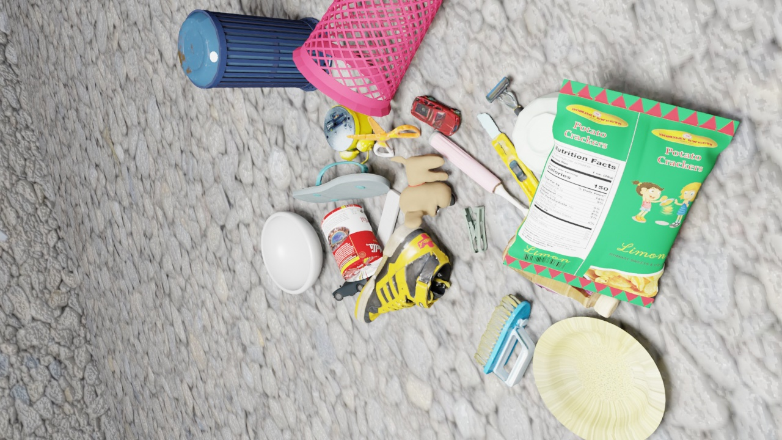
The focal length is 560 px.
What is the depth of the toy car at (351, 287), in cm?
110.0
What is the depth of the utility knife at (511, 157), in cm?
83.4
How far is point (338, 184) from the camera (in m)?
1.02
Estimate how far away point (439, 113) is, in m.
0.89
